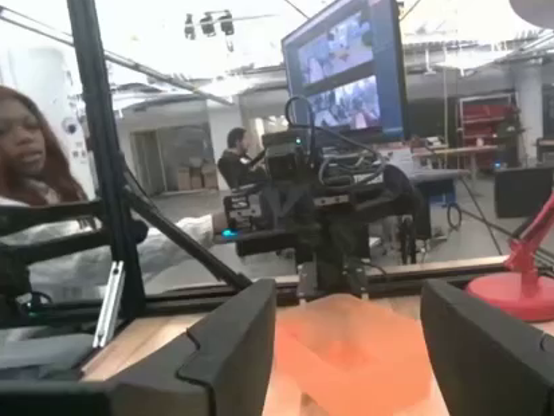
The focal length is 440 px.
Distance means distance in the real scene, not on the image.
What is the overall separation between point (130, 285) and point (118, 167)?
21.0cm

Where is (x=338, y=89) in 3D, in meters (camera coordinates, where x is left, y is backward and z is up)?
(-0.178, -1.239, 0.339)

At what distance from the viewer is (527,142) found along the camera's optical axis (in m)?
4.29

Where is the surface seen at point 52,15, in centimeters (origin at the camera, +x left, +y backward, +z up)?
(187.7, -382.1, 162.0)

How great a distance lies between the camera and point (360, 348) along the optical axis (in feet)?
1.82

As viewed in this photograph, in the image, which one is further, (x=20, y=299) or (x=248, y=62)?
(x=248, y=62)

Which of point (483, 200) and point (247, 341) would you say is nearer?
point (247, 341)

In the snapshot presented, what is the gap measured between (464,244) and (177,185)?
287.7 cm

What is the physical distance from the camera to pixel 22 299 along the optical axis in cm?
84.7

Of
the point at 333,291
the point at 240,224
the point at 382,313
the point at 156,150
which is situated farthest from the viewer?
the point at 156,150

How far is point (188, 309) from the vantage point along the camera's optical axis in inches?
31.30

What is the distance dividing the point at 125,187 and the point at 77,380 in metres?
0.33

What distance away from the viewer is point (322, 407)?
0.45 meters

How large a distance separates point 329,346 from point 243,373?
0.50 metres

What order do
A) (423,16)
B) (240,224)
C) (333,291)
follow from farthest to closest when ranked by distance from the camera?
(423,16) → (333,291) → (240,224)

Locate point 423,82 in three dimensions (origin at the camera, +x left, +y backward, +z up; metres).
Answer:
(-1.472, -4.283, 1.258)

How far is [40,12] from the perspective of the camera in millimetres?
3783

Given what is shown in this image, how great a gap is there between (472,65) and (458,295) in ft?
15.71

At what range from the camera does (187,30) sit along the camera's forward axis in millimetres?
4402

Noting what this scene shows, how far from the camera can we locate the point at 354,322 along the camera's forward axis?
1.912 ft

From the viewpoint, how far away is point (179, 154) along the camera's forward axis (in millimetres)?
4612

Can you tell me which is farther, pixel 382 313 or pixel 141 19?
pixel 141 19

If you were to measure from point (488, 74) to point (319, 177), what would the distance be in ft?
14.36
